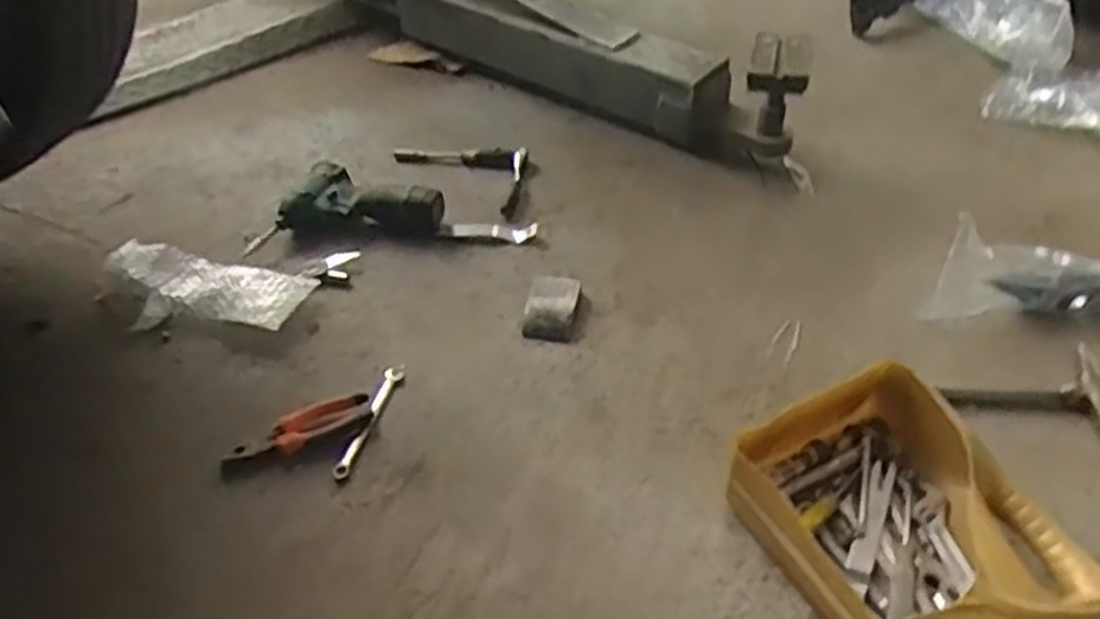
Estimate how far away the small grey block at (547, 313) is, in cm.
105.1
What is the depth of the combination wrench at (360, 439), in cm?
93.5
